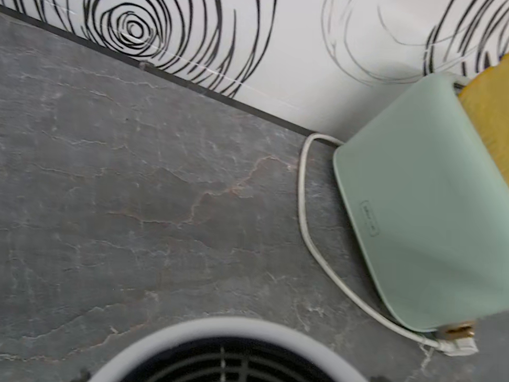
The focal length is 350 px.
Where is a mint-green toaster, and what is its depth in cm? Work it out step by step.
Location: (464, 258)
Opposite edges: (376, 286), (503, 179)
Apparent size = sqrt((503 - 376)^2 + (286 - 179)^2) = 166 px
Physical size ≈ 15.4 cm
Depth = focal length * physical size / apparent size = 350 * 15.4 / 166 = 32.5 cm
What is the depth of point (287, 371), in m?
0.08
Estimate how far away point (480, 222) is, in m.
0.30
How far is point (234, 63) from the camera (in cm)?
44.2
